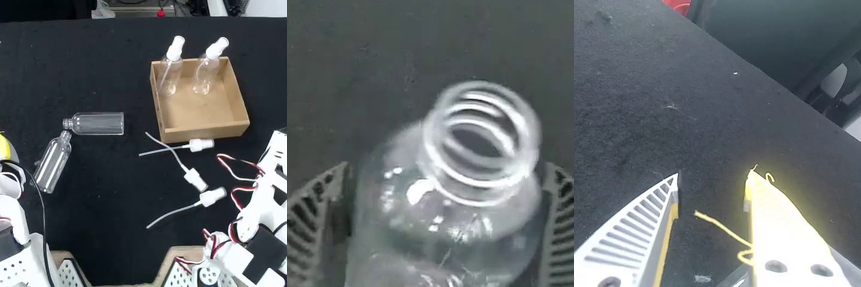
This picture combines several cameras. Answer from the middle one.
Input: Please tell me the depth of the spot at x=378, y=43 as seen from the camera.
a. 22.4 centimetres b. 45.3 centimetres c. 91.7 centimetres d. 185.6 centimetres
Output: a
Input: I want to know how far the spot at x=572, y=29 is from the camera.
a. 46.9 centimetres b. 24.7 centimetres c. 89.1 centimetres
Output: b
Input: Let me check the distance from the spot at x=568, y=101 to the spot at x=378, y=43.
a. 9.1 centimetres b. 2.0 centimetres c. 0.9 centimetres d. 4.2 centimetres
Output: a
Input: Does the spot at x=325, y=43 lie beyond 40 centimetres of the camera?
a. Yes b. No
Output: b
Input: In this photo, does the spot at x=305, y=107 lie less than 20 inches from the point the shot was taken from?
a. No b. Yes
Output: b
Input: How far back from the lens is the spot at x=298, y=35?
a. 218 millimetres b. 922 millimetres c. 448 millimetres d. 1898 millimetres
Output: a
